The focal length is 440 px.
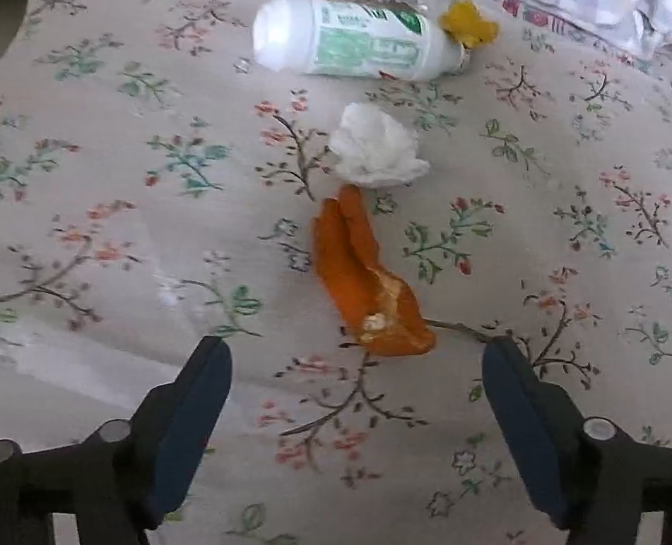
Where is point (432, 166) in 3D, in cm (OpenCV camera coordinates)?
(4.6, -5.1, 19.9)

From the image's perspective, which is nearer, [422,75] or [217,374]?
[217,374]

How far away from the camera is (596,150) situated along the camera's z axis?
230 mm

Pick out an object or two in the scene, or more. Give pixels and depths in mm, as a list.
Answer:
- bed (621, 151): 236 mm
- orange peel (367, 271): 153 mm

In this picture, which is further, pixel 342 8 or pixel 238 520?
pixel 342 8

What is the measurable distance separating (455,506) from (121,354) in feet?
0.42

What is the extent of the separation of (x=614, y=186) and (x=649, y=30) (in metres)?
0.19

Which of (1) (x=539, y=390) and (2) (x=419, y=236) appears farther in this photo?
(2) (x=419, y=236)

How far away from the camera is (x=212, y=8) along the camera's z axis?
0.22 meters

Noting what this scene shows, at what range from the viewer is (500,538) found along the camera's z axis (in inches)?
5.13

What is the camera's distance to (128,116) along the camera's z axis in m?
0.18

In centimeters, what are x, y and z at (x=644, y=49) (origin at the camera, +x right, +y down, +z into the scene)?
(28.3, -19.9, 28.3)

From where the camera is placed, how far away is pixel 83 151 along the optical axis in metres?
0.17

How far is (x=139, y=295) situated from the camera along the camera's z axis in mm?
151

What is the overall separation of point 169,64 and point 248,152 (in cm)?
7.9

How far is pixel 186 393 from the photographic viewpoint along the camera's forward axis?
0.09 metres

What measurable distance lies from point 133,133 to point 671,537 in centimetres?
23.3

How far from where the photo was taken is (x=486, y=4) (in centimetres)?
27.4
